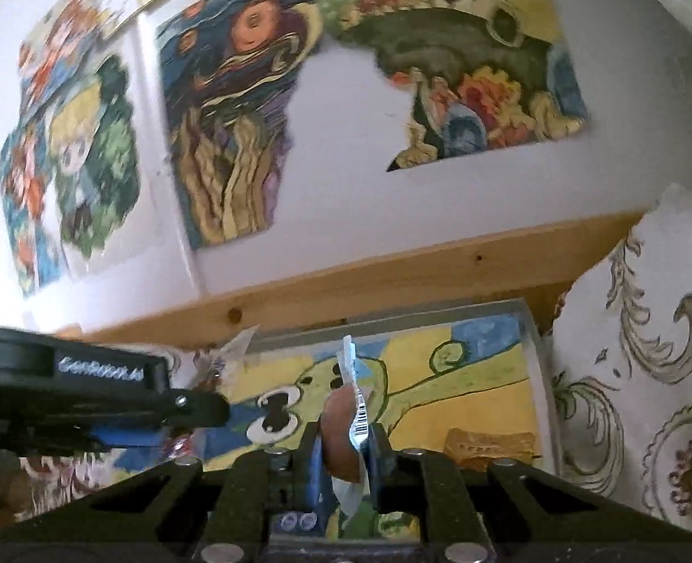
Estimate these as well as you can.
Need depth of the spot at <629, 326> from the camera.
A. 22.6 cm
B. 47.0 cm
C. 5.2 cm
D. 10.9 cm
A. 22.6 cm

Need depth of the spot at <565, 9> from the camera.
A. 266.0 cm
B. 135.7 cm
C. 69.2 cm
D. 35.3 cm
D. 35.3 cm

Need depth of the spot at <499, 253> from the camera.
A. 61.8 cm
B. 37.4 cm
B. 37.4 cm

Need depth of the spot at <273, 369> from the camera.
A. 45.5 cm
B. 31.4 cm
A. 45.5 cm

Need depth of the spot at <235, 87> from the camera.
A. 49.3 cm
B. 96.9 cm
A. 49.3 cm

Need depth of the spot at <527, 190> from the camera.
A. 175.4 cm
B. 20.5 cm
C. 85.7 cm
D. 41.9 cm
D. 41.9 cm

